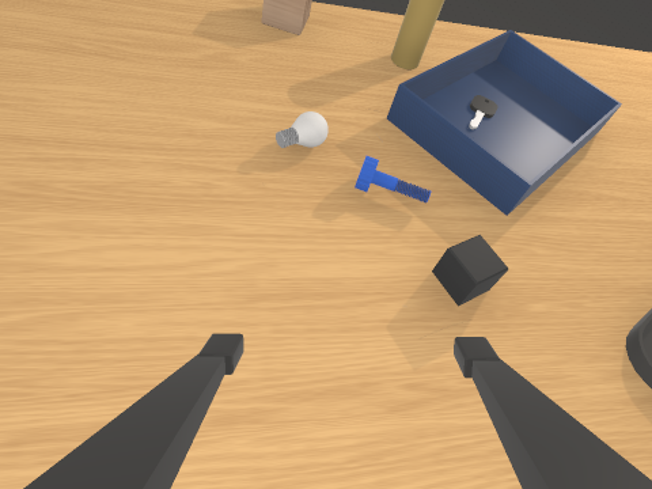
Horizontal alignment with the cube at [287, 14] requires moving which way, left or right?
left
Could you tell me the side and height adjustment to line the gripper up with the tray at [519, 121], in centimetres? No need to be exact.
15 centimetres right, 8 centimetres up
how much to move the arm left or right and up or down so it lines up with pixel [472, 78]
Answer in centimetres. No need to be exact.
12 centimetres right, 12 centimetres up
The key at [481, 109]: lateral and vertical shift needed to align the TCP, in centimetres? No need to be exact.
12 centimetres right, 9 centimetres up
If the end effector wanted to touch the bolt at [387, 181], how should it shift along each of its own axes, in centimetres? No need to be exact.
3 centimetres right, 4 centimetres up, 18 centimetres forward
